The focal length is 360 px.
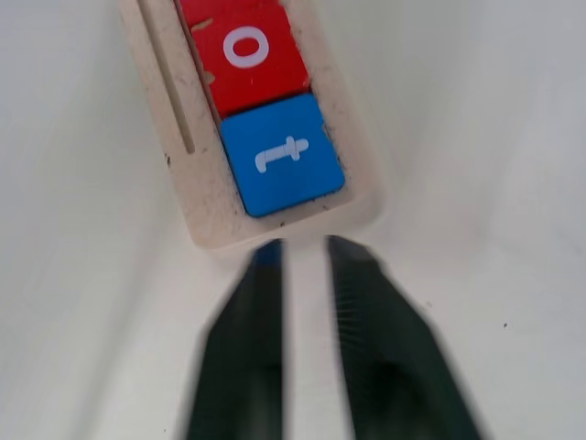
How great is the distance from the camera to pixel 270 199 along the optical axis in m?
0.113

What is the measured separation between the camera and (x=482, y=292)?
127 millimetres

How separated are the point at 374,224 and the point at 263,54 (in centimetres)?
6.9

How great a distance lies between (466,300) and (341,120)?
7.7 cm

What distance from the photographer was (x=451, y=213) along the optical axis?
5.09 inches

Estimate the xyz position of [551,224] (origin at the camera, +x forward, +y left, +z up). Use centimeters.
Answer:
(12.9, -9.6, -0.2)

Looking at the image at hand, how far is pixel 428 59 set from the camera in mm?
135

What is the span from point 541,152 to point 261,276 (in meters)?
0.118

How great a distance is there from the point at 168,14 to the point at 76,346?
0.123 metres

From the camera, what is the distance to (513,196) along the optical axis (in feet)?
0.426

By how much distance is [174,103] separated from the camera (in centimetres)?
12.1

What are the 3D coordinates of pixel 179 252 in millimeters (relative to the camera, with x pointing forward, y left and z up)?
(132, 40, -12)

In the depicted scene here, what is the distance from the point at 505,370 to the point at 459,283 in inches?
1.36

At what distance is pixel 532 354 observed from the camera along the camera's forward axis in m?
0.126

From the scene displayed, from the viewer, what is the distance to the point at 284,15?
121mm

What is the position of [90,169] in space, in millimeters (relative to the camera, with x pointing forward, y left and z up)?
(134, 74, 19)

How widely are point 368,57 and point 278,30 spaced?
0.037 meters

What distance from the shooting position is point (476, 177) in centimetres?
13.0
